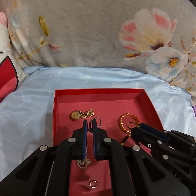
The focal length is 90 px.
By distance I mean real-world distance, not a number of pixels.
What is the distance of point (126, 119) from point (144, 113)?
67 mm

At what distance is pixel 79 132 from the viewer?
9.1 centimetres

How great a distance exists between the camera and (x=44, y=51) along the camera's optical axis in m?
0.243

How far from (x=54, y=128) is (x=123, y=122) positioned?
0.542ft

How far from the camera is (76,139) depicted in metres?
0.080

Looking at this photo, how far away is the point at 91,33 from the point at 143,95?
0.232 metres

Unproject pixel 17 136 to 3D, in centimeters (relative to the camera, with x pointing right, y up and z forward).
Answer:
(-18.0, -8.8, 13.7)

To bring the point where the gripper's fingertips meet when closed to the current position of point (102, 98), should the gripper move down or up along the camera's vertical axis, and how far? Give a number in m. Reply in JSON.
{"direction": "up", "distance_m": 0.033}

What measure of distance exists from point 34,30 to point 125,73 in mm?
336

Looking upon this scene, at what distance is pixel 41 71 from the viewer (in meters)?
0.263

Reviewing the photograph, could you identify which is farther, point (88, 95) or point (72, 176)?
point (88, 95)

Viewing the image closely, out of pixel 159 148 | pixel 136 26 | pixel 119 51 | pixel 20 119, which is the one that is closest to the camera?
pixel 159 148

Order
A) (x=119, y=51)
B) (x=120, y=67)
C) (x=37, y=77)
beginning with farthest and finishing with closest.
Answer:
(x=120, y=67)
(x=119, y=51)
(x=37, y=77)

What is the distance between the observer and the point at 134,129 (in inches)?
4.90

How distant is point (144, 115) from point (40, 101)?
0.290 meters

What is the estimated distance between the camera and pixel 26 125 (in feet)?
0.525

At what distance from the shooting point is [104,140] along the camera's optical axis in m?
0.078

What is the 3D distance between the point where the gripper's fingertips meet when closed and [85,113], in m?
0.087

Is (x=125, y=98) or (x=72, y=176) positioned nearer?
(x=72, y=176)

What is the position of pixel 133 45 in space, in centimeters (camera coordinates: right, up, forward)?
(11.7, 16.4, 24.5)

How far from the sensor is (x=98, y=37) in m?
0.226

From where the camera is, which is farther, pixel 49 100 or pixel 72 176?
pixel 49 100

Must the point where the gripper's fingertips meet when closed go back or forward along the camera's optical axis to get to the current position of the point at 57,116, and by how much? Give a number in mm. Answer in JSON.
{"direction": "forward", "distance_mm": 55}

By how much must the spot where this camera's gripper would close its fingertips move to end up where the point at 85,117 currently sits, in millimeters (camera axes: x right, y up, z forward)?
(-17, -12, 81)

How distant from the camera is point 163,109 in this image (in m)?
0.277

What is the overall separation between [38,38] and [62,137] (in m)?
0.290

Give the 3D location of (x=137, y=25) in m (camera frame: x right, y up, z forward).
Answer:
(0.117, 0.200, 0.181)
